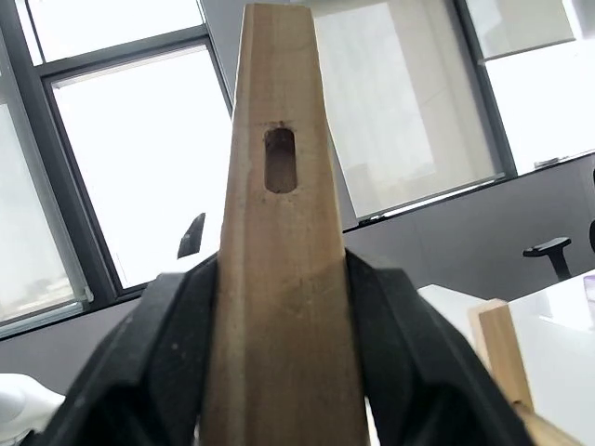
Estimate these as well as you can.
Operator: Quick one: how much further out is the spot at pixel (112,278) than the spot at pixel (484,337)? Round it. Tell me briefly.
Robot: By about 125 cm.
Operator: Compute the depth of the spot at pixel (370,69) in camera coordinates. Round it. Answer in a sentence.
Robot: The depth is 168 cm.
Operator: I'd like the distance from the camera to the spot at pixel (461,74). Round it. Tell me briefly.
Robot: 173 cm from the camera.
Operator: Checking: how far is the spot at pixel (306,312) from the spot at pixel (484,337)? Round it. Answer in a sentence.
Robot: That's roughly 28 cm.
Operator: Do you think the spot at pixel (306,312) or the spot at pixel (498,331) is closer to the camera? Answer in a sentence.
Robot: The spot at pixel (306,312) is nearer.
Operator: The spot at pixel (461,74) and the spot at pixel (498,331): distance? Round it. Tell me briefly.
Robot: Straight line: 201 cm.
